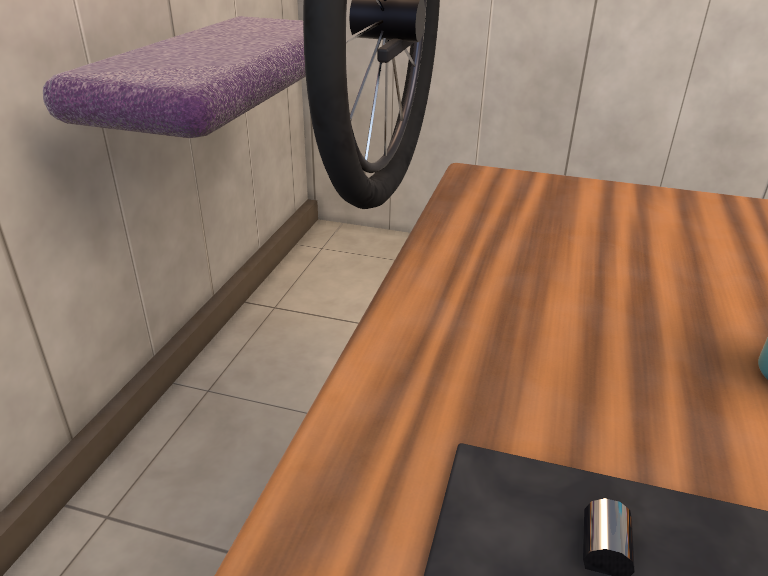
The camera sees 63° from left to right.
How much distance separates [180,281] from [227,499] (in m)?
0.605

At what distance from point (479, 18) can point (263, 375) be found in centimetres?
124.6

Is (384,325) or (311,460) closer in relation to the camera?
(311,460)

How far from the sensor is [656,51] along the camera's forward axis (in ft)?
6.003

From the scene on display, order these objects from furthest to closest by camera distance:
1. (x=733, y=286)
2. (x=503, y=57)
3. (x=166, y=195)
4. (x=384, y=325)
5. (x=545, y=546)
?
(x=503, y=57) → (x=166, y=195) → (x=733, y=286) → (x=384, y=325) → (x=545, y=546)

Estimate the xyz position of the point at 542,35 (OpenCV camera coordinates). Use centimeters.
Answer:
(47.8, -76.1, 189.4)

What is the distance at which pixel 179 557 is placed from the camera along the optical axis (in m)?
1.195

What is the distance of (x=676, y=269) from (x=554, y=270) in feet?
0.434

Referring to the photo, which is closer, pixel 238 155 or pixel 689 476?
pixel 689 476

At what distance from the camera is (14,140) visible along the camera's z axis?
1.074 meters

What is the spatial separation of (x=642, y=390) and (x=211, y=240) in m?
1.456

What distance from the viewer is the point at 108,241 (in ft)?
4.424

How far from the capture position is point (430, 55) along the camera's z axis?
116.5 cm

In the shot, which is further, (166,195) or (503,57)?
(503,57)

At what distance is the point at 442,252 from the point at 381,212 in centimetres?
168.1

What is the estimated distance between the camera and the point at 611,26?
1.830 meters

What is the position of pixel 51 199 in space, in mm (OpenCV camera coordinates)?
(-622, -166, 1175)

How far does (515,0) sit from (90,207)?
1341 millimetres

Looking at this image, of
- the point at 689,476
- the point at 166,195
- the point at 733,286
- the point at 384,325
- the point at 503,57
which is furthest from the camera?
the point at 503,57

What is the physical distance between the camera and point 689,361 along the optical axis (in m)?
0.537

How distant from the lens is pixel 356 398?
491mm

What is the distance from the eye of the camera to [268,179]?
6.749 feet

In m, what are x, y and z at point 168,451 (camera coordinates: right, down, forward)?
(-0.487, 0.370, 1.421)
